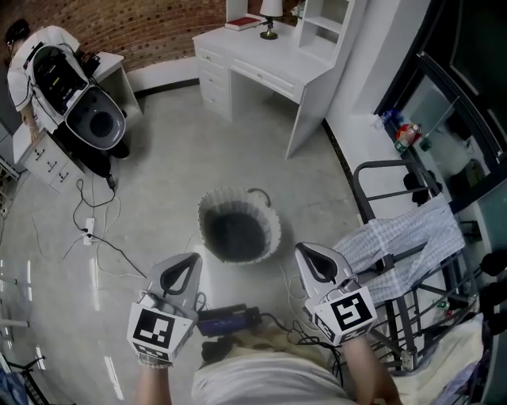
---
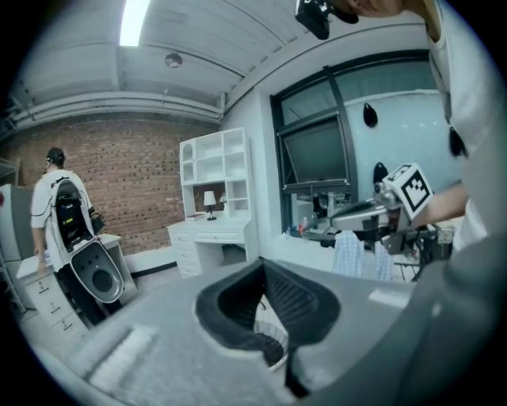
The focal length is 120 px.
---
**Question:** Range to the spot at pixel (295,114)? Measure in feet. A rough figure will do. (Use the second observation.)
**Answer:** 5 feet

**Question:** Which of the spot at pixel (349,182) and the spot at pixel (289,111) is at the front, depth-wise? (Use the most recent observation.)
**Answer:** the spot at pixel (349,182)

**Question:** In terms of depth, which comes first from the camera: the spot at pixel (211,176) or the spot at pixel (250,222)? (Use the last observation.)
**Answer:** the spot at pixel (250,222)

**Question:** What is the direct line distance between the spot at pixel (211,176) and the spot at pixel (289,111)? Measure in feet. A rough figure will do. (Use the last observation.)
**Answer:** 5 feet

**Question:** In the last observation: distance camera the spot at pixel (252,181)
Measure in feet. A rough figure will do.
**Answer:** 5 feet

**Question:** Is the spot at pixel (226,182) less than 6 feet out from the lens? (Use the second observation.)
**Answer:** yes

